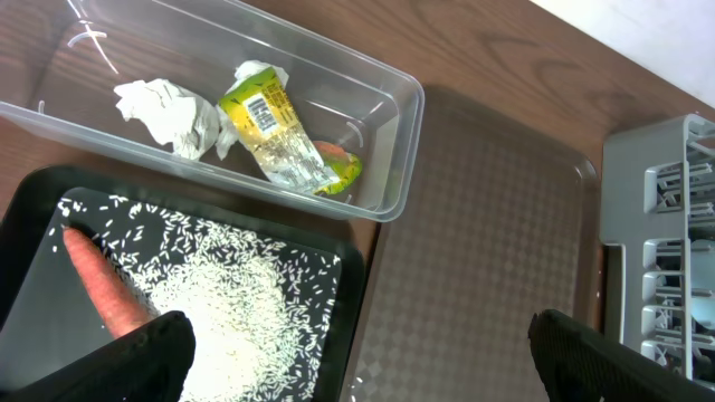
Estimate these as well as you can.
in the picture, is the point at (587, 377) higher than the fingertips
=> No
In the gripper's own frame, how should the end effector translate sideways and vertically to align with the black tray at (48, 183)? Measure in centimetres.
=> 25.4 centimetres left / 4.3 centimetres down
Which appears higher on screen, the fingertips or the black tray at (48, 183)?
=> The black tray at (48, 183)
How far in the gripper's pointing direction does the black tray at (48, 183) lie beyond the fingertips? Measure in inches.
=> Approximately 7.8 inches
